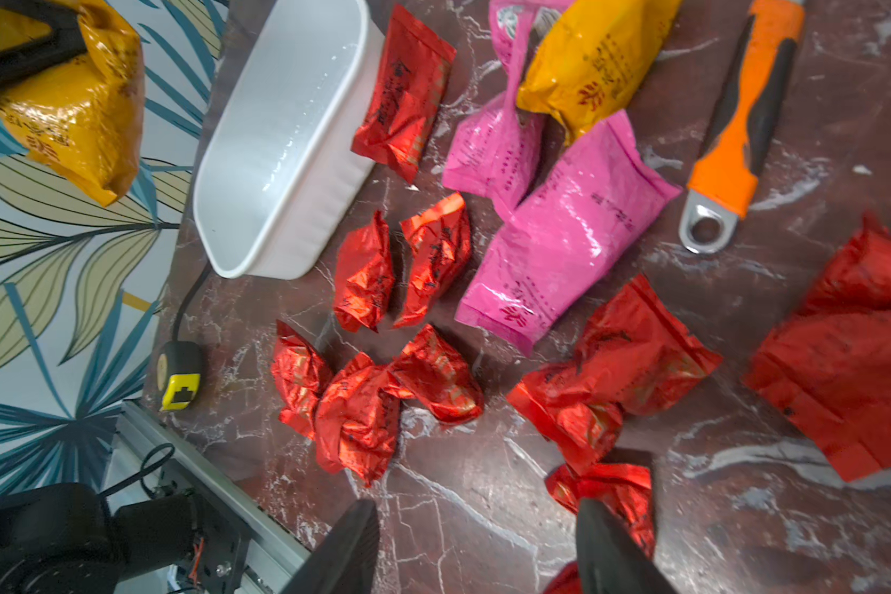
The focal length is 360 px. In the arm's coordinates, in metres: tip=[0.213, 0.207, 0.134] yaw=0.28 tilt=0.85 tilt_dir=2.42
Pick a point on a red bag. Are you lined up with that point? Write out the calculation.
Red bag: at (608, 490)
Spot straight below the gripper: (571, 468)
Error right in the picture ≈ 0.012 m
Error up in the picture ≈ -0.012 m
Picture right, in the arm's axes = (cos(yaw), sin(yaw)) = (cos(0.28), sin(0.28)) = (0.961, 0.276)
Picture up, in the arm's axes = (-sin(yaw), cos(yaw)) = (-0.276, 0.961)
Move = error right × picture right + error up × picture up = 0.012 × (0.961, 0.276) + (-0.012) × (-0.276, 0.961) = (0.015, -0.008) m
Goal = tip + move = (0.213, 0.207) + (0.015, -0.008) = (0.228, 0.199) m
Distance to move = √(0.015² + (-0.008)²) = 0.017 m
Lined up (within 0.02 m)? 0.017 < 0.02, so yes
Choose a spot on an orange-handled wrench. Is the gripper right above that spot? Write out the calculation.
Orange-handled wrench: at (747, 119)
Spot straight below the gripper: (571, 468)
Error right in the picture ≈ 0.087 m
Error up in the picture ≈ 0.151 m
Picture right, in the arm's axes = (cos(yaw), sin(yaw)) = (cos(0.28), sin(0.28)) = (0.961, 0.276)
Picture up, in the arm's axes = (-sin(yaw), cos(yaw)) = (-0.276, 0.961)
Move = error right × picture right + error up × picture up = 0.087 × (0.961, 0.276) + 0.151 × (-0.276, 0.961) = (0.042, 0.169) m
Goal = tip + move = (0.213, 0.207) + (0.042, 0.169) = (0.255, 0.376) m
Distance to move = √(0.042² + 0.169²) = 0.174 m
Lined up (within 0.02 m)? 0.174 ≥ 0.02, so no
